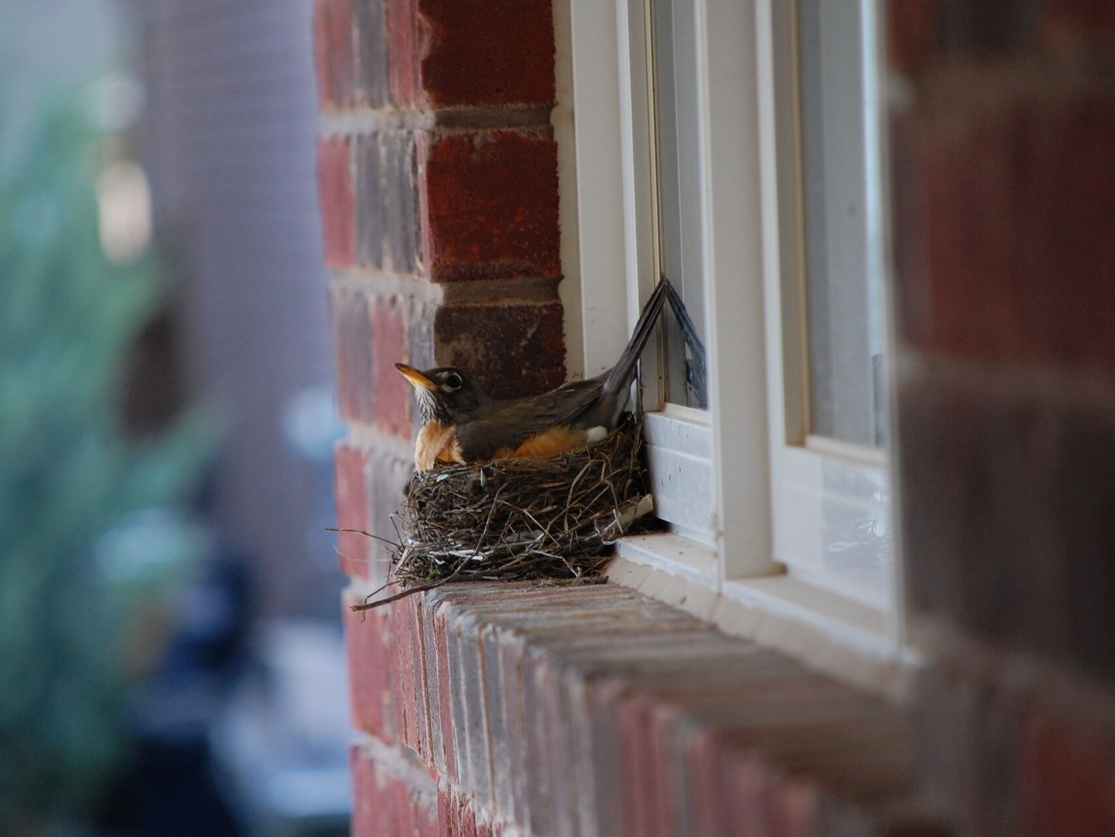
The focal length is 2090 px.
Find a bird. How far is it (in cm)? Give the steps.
Location: (530, 415)
Edge pixels: (417, 443), (701, 347)
Span in the image = sqrt((701 - 417)^2 + (443 - 347)^2) = 300 px
Physical span ≈ 18.0 cm
Distance from the camera = focal length * physical span / span in the image = 2090 * 18.0 / 300 = 125.4 cm
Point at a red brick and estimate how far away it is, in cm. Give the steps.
Location: (490, 204)
Edge pixels: (485, 131), (496, 277)
Span in the image = sqrt((496 - 485)^2 + (277 - 131)^2) = 146 px
Physical span ≈ 8.5 cm
Distance from the camera = focal length * physical span / span in the image = 2090 * 8.5 / 146 = 121.7 cm
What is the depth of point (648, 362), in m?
1.23
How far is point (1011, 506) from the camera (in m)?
0.74
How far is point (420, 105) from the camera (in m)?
1.21
